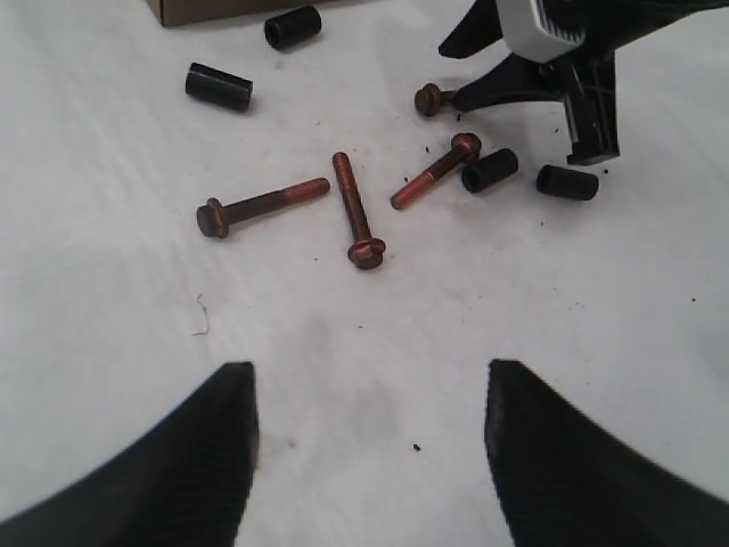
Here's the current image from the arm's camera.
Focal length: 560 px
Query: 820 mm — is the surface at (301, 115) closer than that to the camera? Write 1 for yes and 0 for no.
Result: 1
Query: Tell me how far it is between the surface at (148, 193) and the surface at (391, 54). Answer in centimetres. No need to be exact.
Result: 19 cm
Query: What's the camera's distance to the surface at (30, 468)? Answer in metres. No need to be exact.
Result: 0.21 m
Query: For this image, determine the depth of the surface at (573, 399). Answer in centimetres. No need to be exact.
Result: 29 cm
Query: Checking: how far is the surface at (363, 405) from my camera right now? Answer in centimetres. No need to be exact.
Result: 26 cm
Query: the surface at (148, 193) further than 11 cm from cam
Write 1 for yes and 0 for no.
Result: 1
